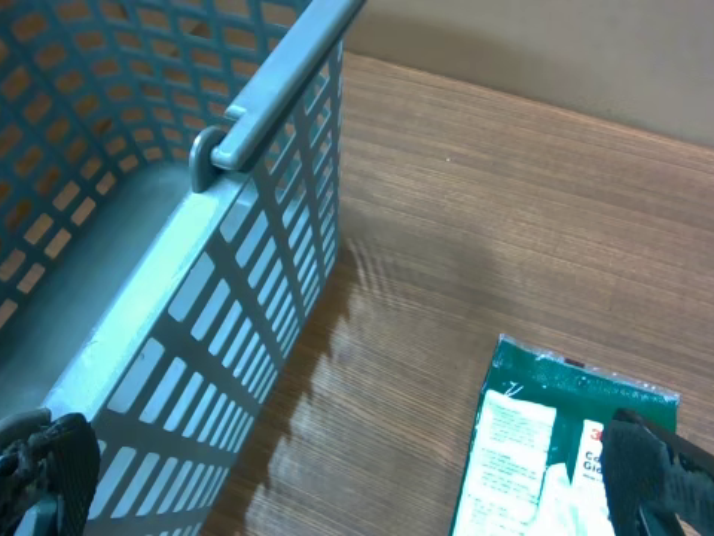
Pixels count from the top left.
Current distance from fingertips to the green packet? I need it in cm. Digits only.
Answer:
31.5
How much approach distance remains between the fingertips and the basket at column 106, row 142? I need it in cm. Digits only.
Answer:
35.8
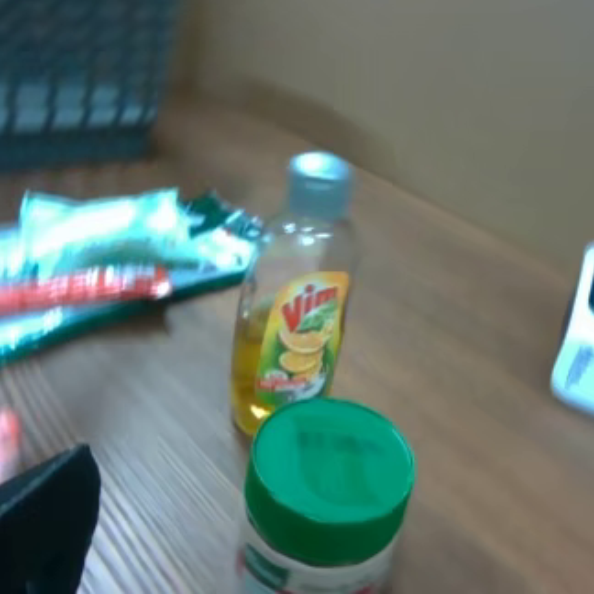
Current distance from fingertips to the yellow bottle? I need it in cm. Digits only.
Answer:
21.9
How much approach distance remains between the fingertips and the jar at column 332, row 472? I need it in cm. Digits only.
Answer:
10.2
